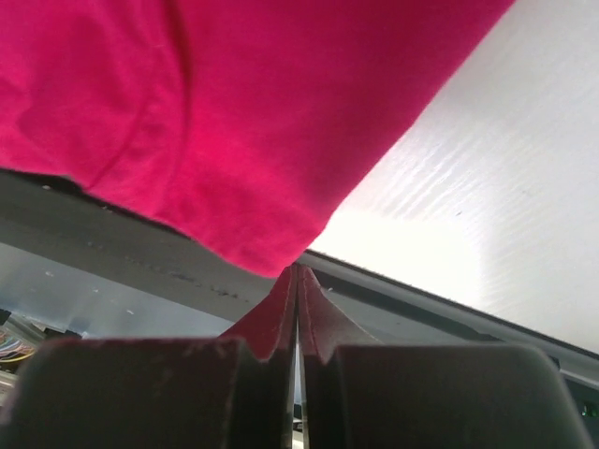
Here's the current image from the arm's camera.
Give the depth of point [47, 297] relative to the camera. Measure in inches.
17.9 in

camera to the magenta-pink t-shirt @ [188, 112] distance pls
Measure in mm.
134 mm

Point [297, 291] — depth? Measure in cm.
11.0 cm

